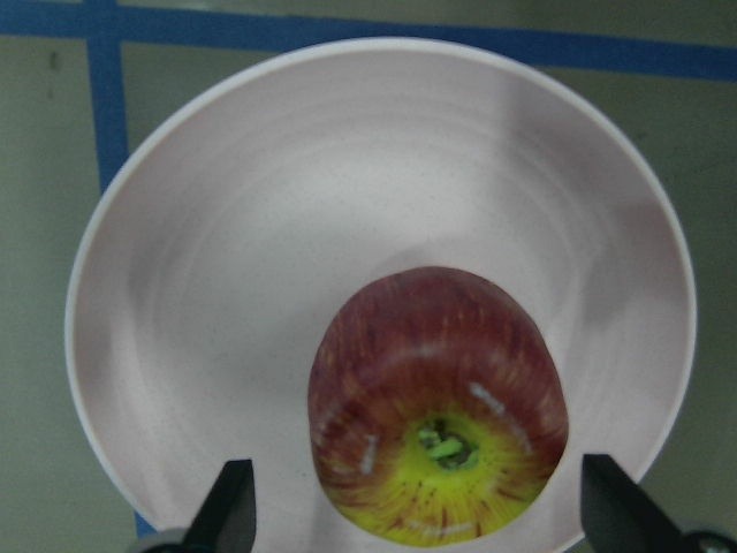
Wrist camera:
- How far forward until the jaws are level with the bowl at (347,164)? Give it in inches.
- Around 0.7 inches
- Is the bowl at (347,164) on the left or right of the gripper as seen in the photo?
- Left
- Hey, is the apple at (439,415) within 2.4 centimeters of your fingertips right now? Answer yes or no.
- No
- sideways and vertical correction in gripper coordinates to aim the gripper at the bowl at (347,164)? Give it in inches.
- 0.8 inches left, then 3.6 inches up
